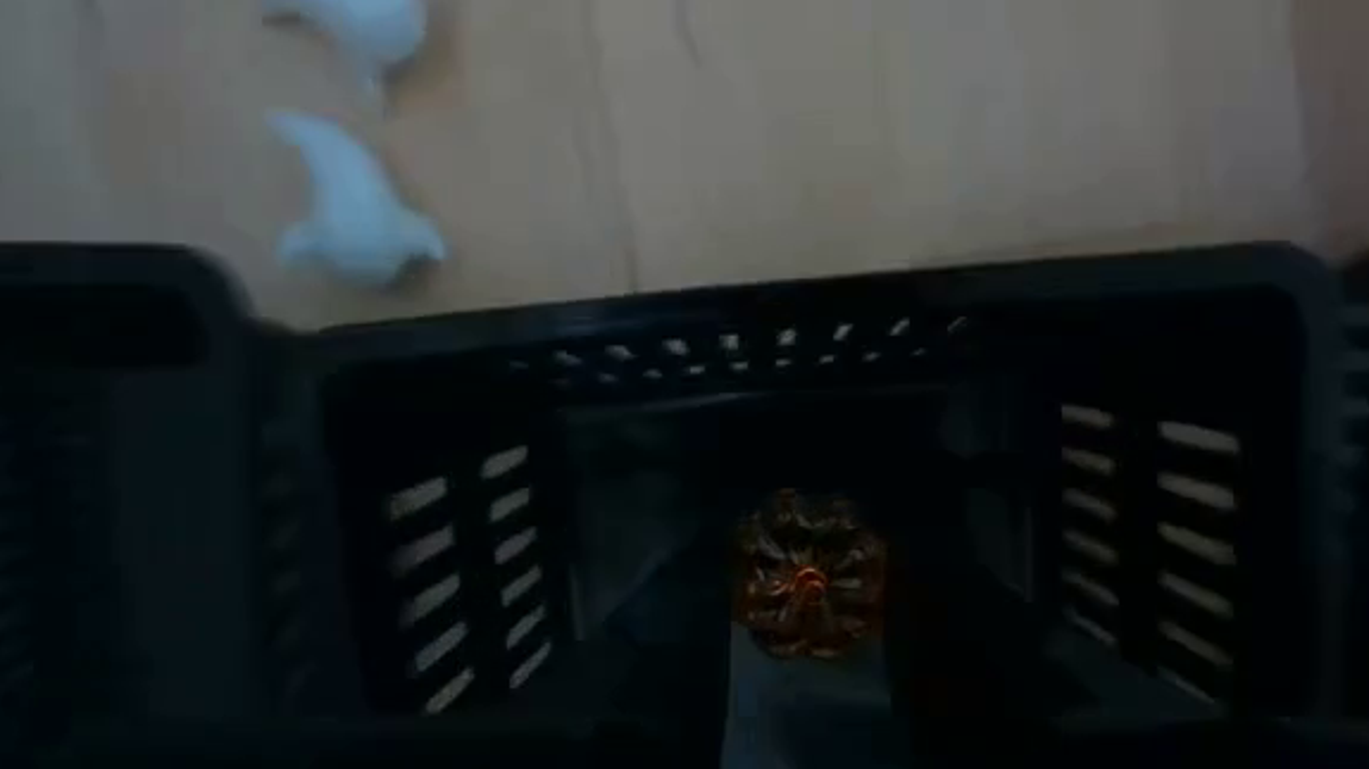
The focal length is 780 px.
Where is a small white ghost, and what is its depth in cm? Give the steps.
Pixel: (363, 234)
Edge pixels: (355, 142), (365, 285)
Size in the image = √((365 − 355)² + (285 − 142)²) = 143 px
Actual size ≈ 2.4 cm
Distance = focal length × actual size ÷ size in the image = 780 × 2.4 ÷ 143 = 13.1 cm
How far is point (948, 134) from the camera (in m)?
0.128
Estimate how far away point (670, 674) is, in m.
0.065
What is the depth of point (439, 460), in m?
0.102
